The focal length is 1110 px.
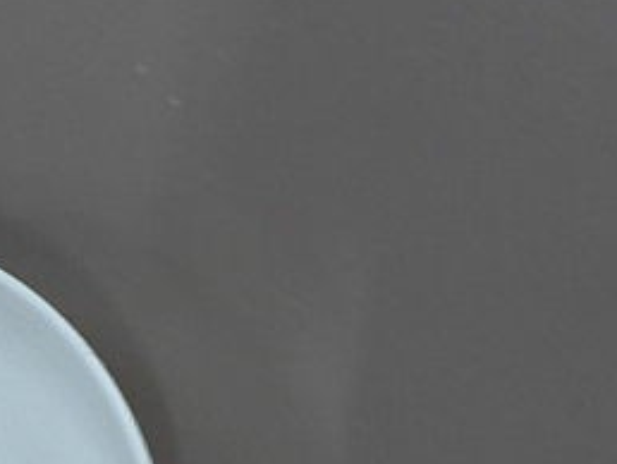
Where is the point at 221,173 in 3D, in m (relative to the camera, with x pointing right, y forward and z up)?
(-0.025, 0.327, 0.017)

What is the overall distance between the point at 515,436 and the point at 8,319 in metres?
0.15

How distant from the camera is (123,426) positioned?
0.30 meters

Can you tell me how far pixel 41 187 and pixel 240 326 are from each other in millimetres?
77

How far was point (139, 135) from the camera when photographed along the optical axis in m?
0.34

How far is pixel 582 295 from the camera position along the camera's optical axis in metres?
0.30

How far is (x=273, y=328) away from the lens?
317mm

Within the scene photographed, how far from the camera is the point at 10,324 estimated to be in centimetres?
32.3

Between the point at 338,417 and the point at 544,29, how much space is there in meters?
0.12

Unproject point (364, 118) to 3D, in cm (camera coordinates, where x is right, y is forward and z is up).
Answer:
(1.6, 31.8, 3.3)

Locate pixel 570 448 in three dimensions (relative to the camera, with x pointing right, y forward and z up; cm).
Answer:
(7.0, 29.2, -5.8)

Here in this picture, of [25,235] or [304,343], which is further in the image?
[25,235]

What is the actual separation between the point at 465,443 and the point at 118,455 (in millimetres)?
96

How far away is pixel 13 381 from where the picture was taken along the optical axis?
0.33 m

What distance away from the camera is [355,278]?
31.3 cm

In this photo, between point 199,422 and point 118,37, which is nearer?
point 199,422

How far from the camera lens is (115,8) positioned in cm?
34.2

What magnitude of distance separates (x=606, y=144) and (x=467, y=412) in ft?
0.27

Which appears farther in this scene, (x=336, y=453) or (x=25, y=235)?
(x=25, y=235)

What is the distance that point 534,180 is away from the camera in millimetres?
304

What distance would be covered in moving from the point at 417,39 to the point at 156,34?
0.263ft
